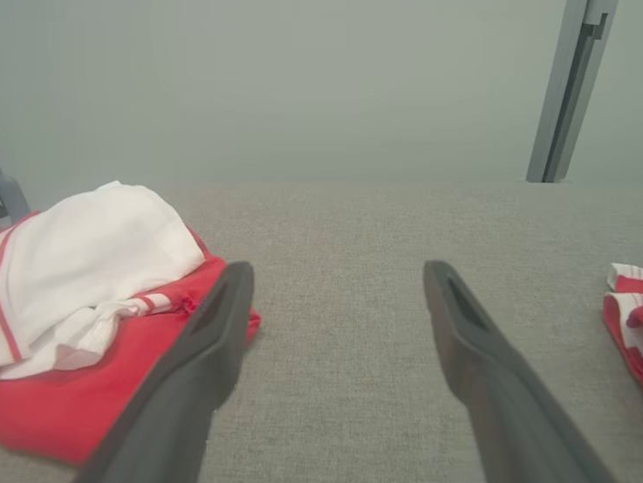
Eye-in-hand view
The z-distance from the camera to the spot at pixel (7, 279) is 23.7 centimeters.
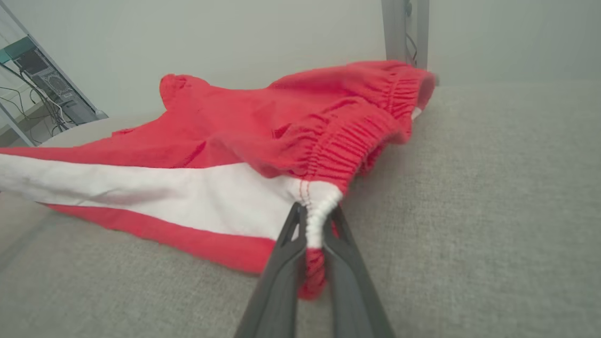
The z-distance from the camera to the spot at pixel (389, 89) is 13.8 centimeters.
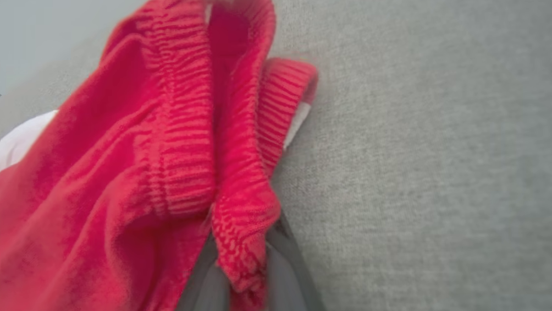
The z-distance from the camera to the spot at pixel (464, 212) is 7.4 centimeters.
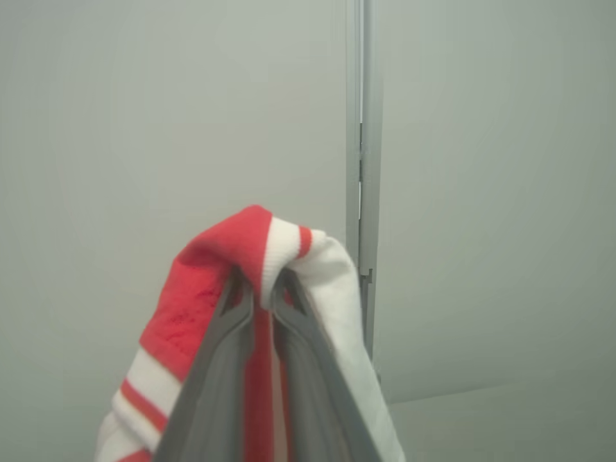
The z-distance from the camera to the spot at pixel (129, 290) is 57.6 centimeters.
